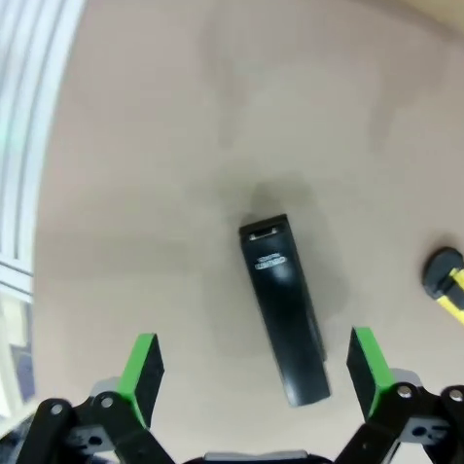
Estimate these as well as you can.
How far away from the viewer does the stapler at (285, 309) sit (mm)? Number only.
200
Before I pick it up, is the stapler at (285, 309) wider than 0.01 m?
yes
